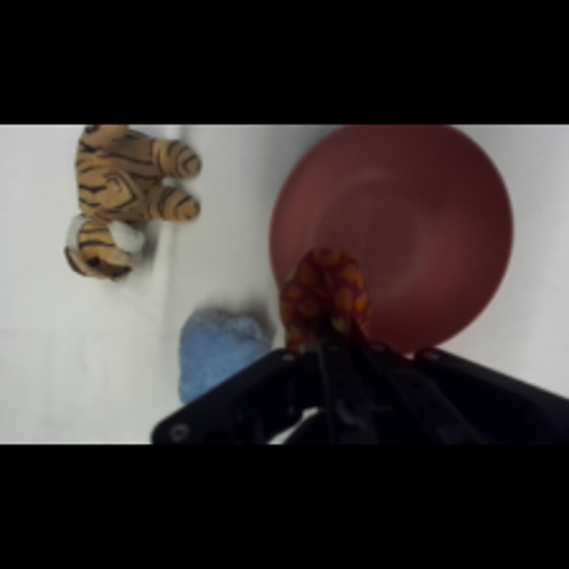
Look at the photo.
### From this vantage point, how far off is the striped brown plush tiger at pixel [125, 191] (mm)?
213

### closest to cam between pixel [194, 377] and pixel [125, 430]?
pixel [194, 377]

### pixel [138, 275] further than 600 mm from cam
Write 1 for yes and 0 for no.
0

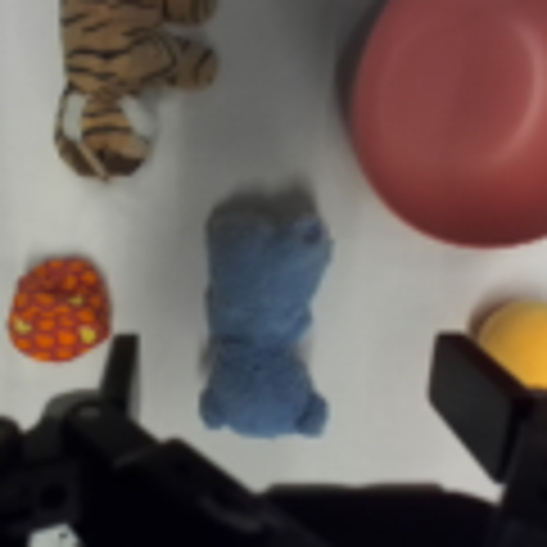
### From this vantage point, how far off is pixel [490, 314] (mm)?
430

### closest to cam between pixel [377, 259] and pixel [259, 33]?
pixel [259, 33]

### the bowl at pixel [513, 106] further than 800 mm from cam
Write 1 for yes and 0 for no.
0

